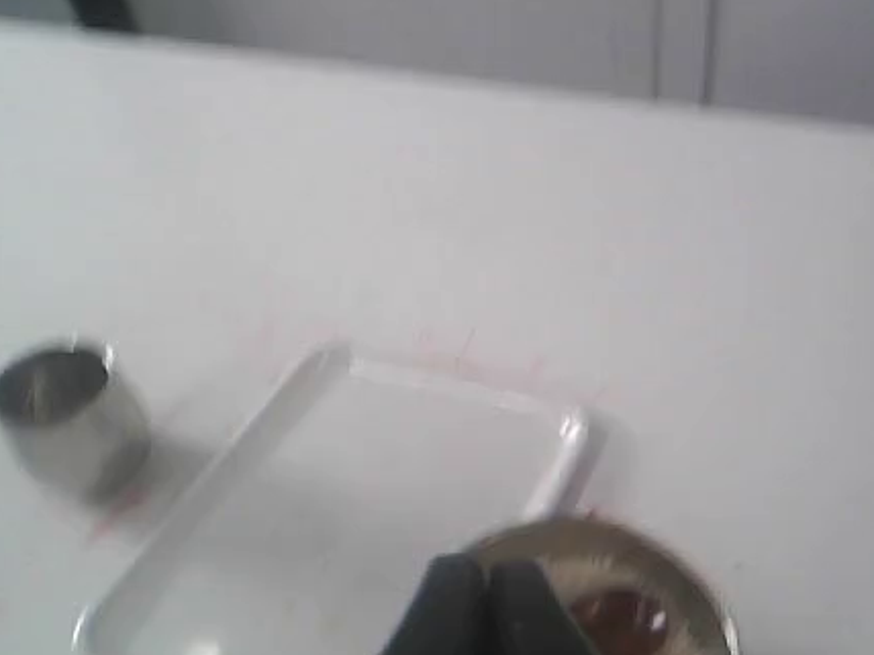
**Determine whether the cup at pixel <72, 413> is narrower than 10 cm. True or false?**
true

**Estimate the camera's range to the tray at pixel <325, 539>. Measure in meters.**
0.561 m

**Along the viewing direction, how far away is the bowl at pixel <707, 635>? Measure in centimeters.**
44.4 cm

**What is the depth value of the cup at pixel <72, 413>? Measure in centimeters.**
55.4 cm

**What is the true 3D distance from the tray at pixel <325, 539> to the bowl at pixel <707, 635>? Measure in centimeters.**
22.0 cm

